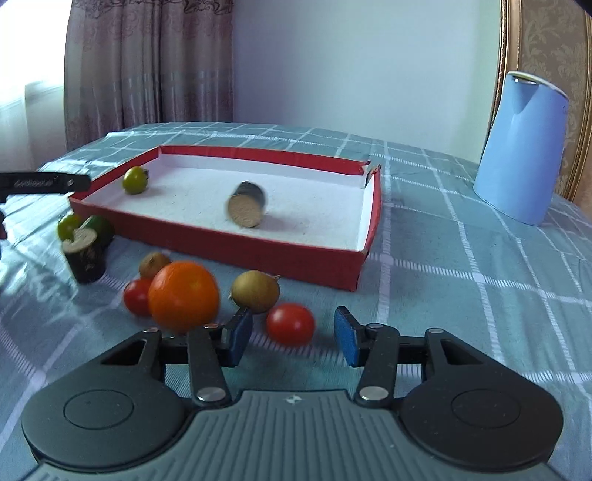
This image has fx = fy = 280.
Prompt: Does the width of the dark cut cylinder at <245, 207> exceed 50 mm?
Response: no

Prompt: To pick up the red cherry tomato at <291, 323>, how wide is it across (millimeters)?
Response: 27

Prompt: Let me know the depth of the blue kettle at <521, 161>. [millimeters]
Response: 296

Prompt: Between the red cherry tomato at <291, 323> and the dark cut cylinder at <245, 207>, which is at greater depth?
Response: dark cut cylinder

